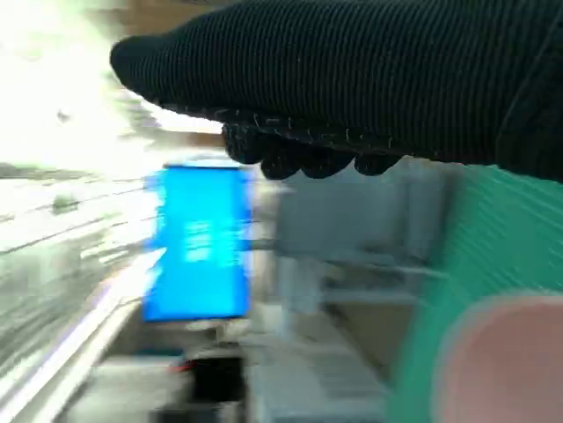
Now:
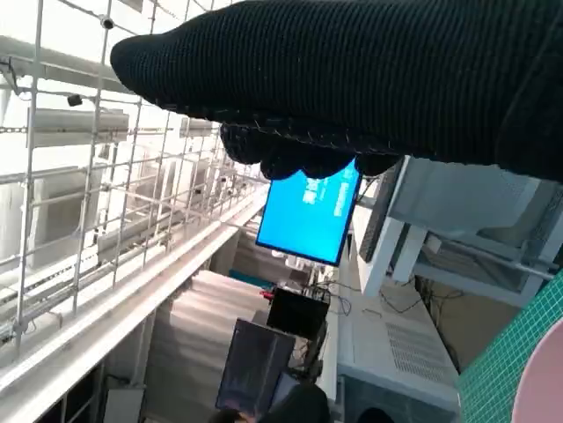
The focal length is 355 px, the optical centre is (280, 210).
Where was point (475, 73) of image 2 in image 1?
on the gripper
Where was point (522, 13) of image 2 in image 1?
on the gripper
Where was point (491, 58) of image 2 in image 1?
on the gripper
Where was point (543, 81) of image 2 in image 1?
on the gripper
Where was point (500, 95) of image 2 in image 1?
on the gripper
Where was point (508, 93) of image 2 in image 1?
on the gripper
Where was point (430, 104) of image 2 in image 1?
on the gripper
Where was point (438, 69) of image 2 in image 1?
on the gripper
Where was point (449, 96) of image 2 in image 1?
on the gripper
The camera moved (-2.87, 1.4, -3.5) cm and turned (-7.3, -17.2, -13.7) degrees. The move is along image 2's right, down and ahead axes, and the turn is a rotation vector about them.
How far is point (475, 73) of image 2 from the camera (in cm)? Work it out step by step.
Match in image 1: it moves with the camera, so can't triangulate
Estimated depth ≈ 5.2 cm
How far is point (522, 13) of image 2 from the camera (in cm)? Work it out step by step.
Match in image 1: it moves with the camera, so can't triangulate
Estimated depth ≈ 4.9 cm
